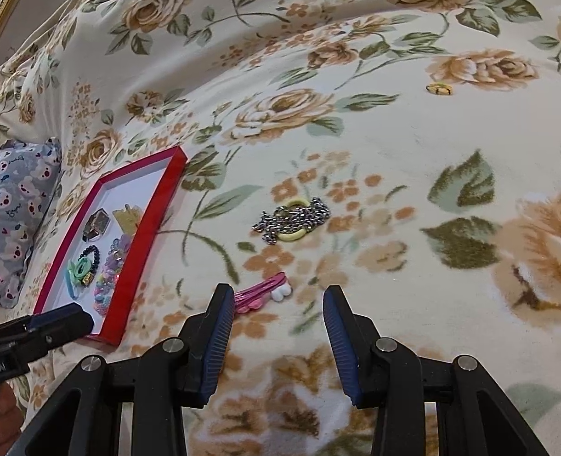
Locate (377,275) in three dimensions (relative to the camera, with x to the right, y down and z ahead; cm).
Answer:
(6.1, 3.0, 16.8)

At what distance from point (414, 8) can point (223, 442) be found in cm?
64.2

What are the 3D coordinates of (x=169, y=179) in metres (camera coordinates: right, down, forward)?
(-0.149, -0.065, 0.356)

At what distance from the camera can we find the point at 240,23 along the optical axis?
45.4 cm

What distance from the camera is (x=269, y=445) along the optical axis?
12.2cm

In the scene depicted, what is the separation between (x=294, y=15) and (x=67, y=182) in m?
0.756

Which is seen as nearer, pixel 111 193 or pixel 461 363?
pixel 461 363

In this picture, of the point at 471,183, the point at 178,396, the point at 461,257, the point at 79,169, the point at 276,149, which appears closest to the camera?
the point at 178,396

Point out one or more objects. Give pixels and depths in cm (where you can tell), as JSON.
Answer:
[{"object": "tray", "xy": [146, 242], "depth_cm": 29.8}, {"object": "blue patterned pillow", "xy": [13, 220]}, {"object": "chain", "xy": [293, 220]}, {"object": "pink hair clip", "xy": [261, 294], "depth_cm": 19.3}]

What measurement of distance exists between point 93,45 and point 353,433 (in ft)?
2.718

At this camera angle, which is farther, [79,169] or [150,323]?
[79,169]

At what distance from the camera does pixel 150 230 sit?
309mm

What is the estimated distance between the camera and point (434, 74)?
0.266m

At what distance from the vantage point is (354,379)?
72mm

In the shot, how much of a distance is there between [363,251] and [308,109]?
0.702 ft

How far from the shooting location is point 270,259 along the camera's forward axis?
0.719 ft

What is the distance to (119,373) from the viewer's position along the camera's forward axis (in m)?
0.067

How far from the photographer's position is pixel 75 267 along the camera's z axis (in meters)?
0.323
